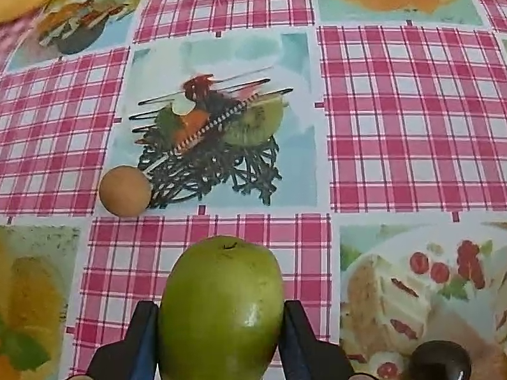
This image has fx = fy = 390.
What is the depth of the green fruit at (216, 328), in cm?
10.6
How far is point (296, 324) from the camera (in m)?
0.101
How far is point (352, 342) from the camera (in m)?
0.150
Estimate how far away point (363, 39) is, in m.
0.206
